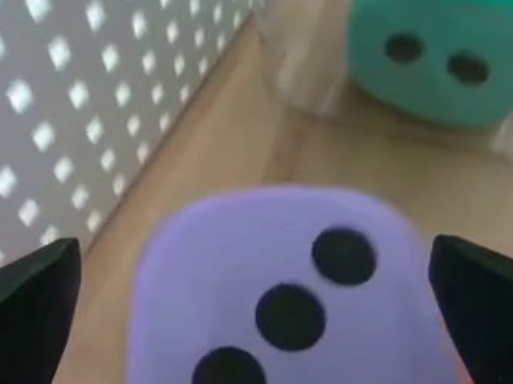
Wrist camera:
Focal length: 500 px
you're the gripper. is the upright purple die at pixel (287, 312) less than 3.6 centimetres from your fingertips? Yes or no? Yes.
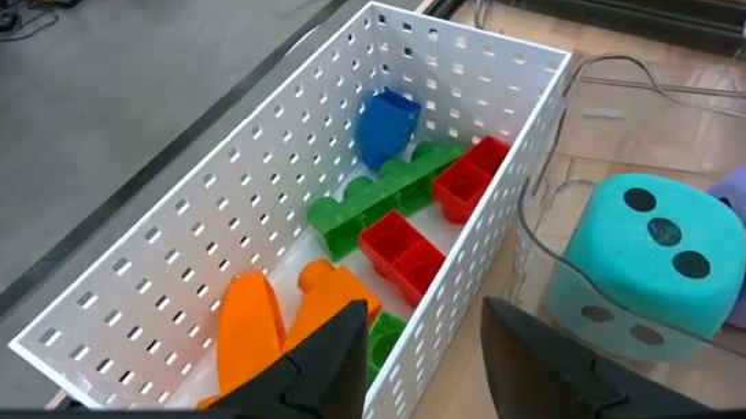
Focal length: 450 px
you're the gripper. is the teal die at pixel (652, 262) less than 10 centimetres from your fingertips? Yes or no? No.
